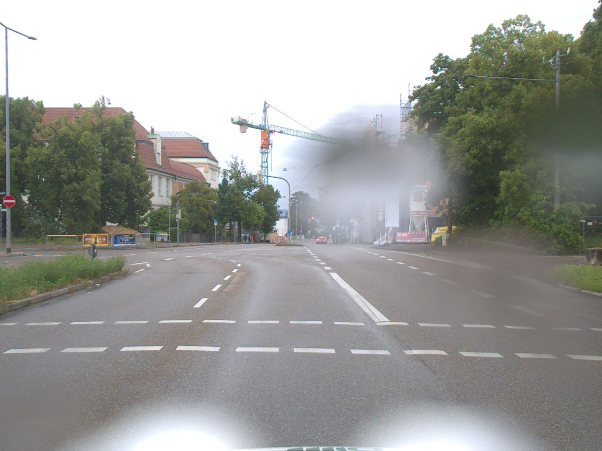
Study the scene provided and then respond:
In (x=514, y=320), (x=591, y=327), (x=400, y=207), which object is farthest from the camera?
(x=400, y=207)

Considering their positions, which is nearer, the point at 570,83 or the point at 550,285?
the point at 550,285

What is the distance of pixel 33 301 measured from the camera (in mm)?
12032

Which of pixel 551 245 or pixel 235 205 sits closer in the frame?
pixel 551 245

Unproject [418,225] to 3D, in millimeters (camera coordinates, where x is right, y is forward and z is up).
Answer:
(13797, 71326, 27)

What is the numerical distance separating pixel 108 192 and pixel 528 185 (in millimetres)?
41676

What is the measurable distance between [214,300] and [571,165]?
3097 cm

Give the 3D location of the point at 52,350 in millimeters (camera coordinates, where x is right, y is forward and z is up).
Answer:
(-3034, 7442, -1462)

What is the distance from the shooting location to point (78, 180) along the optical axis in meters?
52.4

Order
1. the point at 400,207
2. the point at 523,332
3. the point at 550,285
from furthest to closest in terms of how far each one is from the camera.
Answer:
1. the point at 400,207
2. the point at 550,285
3. the point at 523,332

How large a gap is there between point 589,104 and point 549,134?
2.97 meters

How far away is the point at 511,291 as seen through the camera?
15.3m

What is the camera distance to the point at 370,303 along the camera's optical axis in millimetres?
12038

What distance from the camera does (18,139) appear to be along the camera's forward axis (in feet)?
185

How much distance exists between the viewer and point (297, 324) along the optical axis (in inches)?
371

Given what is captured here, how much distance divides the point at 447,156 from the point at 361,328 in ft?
107

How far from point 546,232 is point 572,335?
1028 inches

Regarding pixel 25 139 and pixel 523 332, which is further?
pixel 25 139

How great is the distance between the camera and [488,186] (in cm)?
4231

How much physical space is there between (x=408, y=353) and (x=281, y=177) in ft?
155

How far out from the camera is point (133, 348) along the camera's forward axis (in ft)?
24.4

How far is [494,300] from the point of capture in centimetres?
1340

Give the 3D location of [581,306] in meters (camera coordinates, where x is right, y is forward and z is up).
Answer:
(5.83, 12.62, -1.61)
